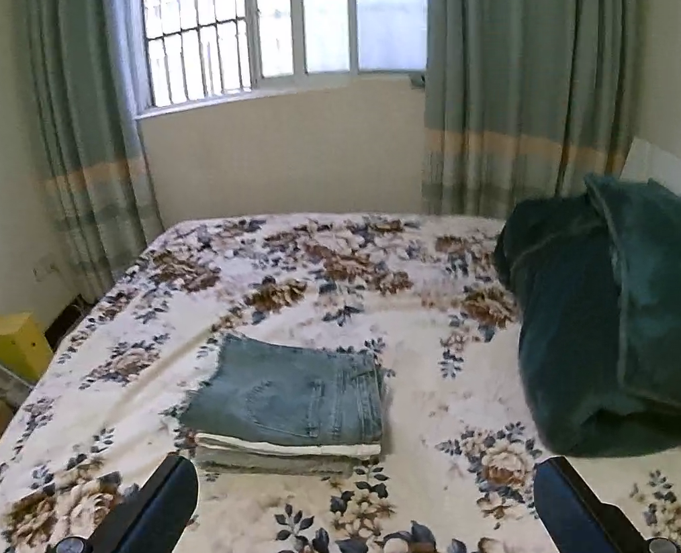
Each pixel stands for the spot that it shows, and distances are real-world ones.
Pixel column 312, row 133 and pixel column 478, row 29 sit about 0.82 m from each other.
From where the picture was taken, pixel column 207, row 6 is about 1.67 m away.
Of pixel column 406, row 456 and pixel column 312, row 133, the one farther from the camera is pixel column 312, row 133.
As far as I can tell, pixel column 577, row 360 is 0.63 m from the camera.
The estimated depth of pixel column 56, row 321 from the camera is 1.95 m.
